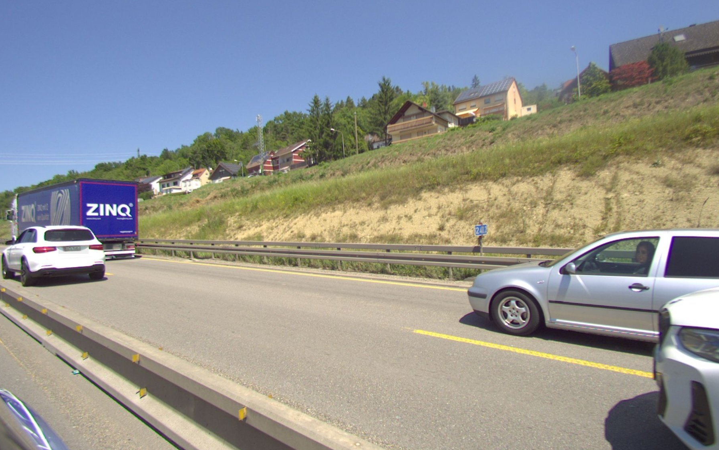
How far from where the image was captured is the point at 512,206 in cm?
1514

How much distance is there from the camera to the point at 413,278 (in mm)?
10800

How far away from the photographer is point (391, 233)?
1734cm

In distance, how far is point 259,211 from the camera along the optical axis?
87.1 feet

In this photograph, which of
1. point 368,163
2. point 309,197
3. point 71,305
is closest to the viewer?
point 71,305

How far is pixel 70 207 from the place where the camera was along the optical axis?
18894 millimetres

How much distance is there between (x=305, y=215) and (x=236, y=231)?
543cm

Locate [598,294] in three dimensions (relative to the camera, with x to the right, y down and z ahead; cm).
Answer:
(277, 78, 471)

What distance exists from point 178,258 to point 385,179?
37.4 feet

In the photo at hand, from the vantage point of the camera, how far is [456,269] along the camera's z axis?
1014 cm

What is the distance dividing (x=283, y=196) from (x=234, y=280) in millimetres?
15122

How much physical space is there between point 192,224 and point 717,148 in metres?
30.1

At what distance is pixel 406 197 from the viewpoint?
19.4 meters

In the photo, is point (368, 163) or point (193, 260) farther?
point (368, 163)

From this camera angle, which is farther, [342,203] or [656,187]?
[342,203]

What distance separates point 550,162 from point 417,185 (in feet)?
19.4

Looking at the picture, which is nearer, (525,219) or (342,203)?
(525,219)

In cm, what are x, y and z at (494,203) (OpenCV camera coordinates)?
(536, -83, 1595)

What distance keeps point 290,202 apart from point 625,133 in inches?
688

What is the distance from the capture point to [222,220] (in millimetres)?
27081

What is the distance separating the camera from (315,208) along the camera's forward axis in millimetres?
22995

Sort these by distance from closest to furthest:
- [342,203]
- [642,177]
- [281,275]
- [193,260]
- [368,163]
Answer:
[281,275] < [642,177] < [193,260] < [342,203] < [368,163]

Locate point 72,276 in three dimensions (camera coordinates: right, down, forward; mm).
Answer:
(-7150, 1247, 9805)
